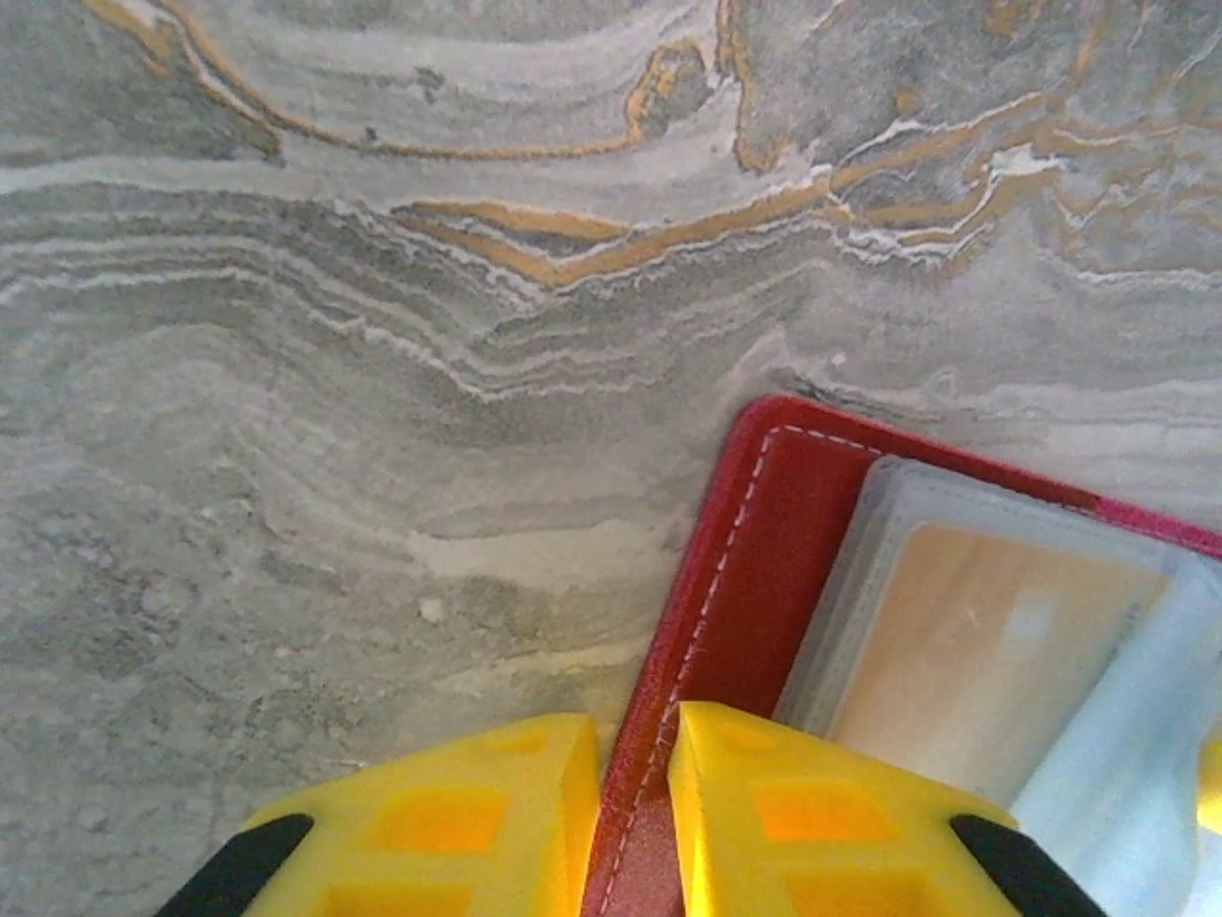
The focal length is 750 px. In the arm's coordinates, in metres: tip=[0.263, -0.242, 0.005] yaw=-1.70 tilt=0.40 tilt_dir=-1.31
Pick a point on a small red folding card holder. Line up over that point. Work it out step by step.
Small red folding card holder: at (799, 457)
Going straight down, the gripper lands at: (631, 741)
Gap right in the image ≈ 0.021 m
Gap up in the image ≈ 0.035 m
Image right, in the arm's axes = (cos(yaw), sin(yaw)) = (cos(-1.70), sin(-1.70)) = (-0.129, -0.992)
Image up, in the arm's axes = (-sin(yaw), cos(yaw)) = (0.992, -0.129)
Move = gap right × image right + gap up × image up = 0.021 × (-0.129, -0.992) + 0.035 × (0.992, -0.129) = (0.032, -0.025) m
New position = tip + move = (0.263, -0.242) + (0.032, -0.025) = (0.295, -0.267) m
Length of the move = √(0.032² + (-0.025)²) = 0.041 m
Lined up already (within 0.02 m)? 0.041 ≥ 0.02, so no
